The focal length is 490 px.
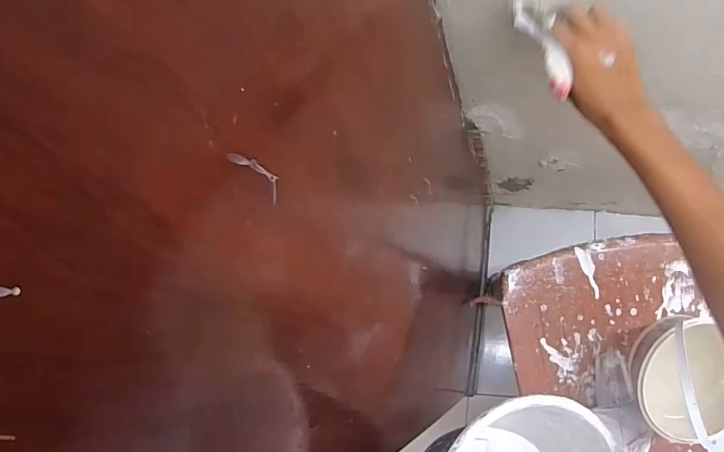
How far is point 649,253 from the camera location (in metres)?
0.725

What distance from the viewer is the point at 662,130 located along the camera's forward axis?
0.368 m

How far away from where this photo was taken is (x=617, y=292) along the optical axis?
0.741 metres

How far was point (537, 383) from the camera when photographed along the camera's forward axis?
75.9 cm

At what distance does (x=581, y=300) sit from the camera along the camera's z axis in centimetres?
75.7

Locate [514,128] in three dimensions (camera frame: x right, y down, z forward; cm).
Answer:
(26.2, -16.9, 80.1)

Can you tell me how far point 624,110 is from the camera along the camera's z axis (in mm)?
386

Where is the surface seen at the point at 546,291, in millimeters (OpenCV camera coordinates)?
(305, 114, 767)

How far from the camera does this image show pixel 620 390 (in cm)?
70.3

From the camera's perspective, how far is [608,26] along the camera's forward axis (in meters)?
0.393

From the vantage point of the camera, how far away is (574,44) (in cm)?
39.9
